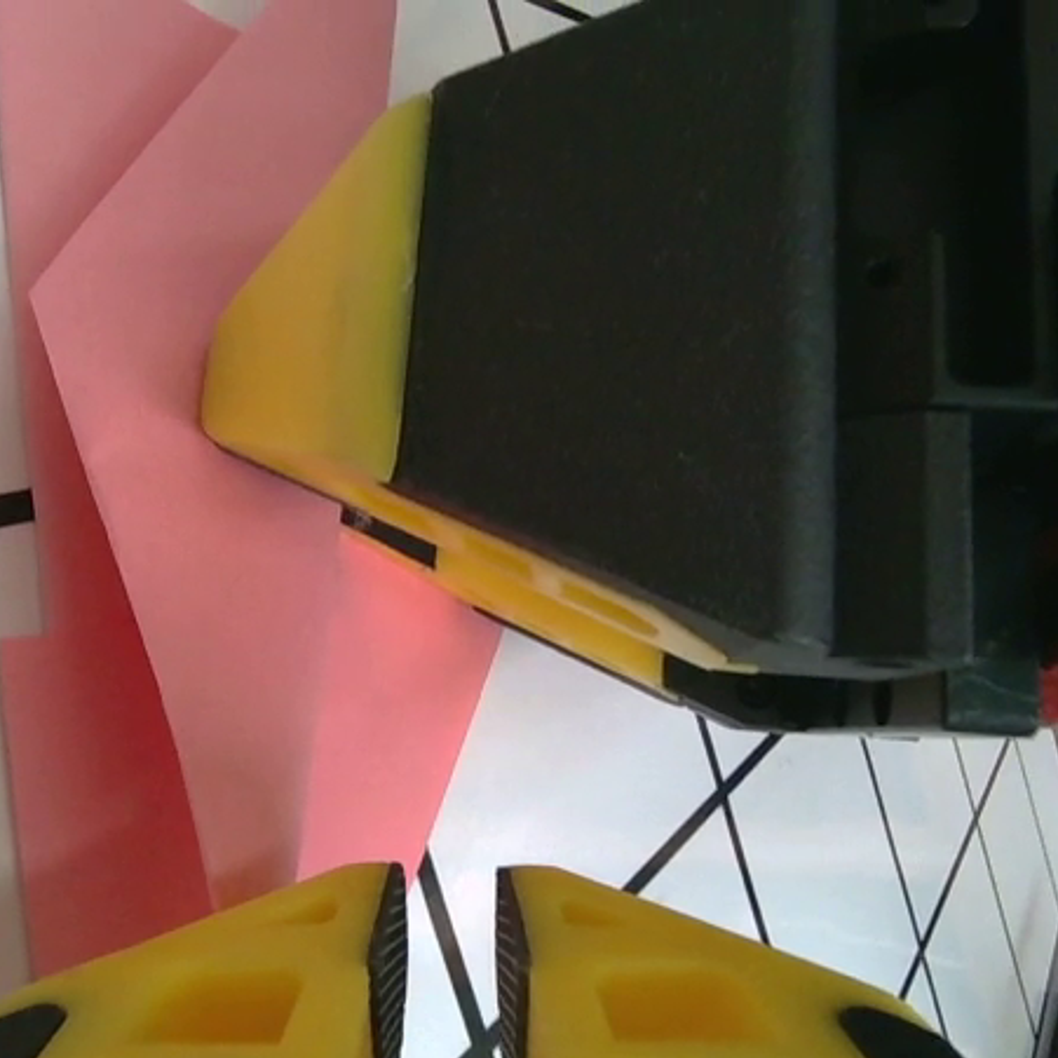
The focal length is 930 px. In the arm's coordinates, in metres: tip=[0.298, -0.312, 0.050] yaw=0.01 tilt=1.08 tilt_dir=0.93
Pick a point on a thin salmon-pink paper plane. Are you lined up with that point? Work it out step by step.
Thin salmon-pink paper plane: at (242, 697)
Spot straight below the gripper: (229, 899)
Error right in the picture ~ 0.000 m
Error up in the picture ~ 0.026 m
Picture right, in the arm's axes = (cos(yaw), sin(yaw)) = (cos(0.01), sin(0.01)) = (1.000, 0.010)
Picture up, in the arm's axes = (-sin(yaw), cos(yaw)) = (-0.010, 1.000)
Move = error right * picture right + error up * picture up = 0.000 * (1.000, 0.010) + 0.026 * (-0.010, 1.000) = (0.000, 0.026) m
Goal = tip + move = (0.298, -0.312) + (0.000, 0.026) = (0.298, -0.286) m
Length of the move = sqrt(0.000**2 + 0.026**2) = 0.026 m
Lined up (within 0.02 m)? 0.026 >= 0.02, so no
